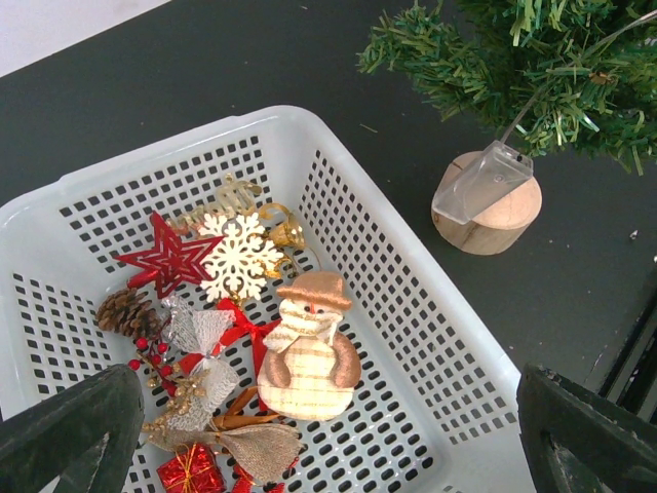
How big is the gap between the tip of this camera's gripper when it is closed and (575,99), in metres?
0.183

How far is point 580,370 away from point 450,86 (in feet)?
0.901

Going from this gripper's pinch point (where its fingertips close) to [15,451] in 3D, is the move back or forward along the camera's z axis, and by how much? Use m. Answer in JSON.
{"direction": "back", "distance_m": 0.037}

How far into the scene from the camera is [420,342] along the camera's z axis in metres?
0.299

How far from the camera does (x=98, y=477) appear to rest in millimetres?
80

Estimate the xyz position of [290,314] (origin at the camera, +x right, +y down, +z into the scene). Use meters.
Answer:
(-0.034, 0.054, 0.339)

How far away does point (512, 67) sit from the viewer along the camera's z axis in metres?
0.233

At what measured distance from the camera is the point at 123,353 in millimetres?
330

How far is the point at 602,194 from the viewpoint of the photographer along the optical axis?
1.494 ft

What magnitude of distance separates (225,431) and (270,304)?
0.363ft

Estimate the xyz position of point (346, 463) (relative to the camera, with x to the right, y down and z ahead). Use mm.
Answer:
(12, 162, 304)

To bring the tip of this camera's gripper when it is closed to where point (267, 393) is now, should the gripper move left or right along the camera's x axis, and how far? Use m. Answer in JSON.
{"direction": "left", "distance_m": 0.049}

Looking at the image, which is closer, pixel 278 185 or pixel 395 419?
pixel 395 419

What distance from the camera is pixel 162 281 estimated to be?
0.352m

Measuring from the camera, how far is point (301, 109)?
34.4cm

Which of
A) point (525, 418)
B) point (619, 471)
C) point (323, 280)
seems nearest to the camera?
point (619, 471)

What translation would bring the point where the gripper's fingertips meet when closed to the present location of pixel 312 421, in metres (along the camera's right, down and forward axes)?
(-0.015, 0.103, 0.223)

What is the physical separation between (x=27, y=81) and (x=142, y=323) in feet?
1.245

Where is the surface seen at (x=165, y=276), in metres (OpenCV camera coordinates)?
(-0.143, 0.023, 0.350)

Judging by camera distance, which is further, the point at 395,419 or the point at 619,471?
the point at 395,419

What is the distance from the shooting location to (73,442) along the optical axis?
0.071m

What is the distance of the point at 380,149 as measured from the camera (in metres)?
0.468

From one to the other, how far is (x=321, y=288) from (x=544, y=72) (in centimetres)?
22.7

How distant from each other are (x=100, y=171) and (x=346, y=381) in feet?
0.807

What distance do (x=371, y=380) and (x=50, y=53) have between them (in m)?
0.561

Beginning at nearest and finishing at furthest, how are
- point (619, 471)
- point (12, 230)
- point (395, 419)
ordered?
point (619, 471), point (12, 230), point (395, 419)

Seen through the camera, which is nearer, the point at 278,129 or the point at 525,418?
the point at 525,418
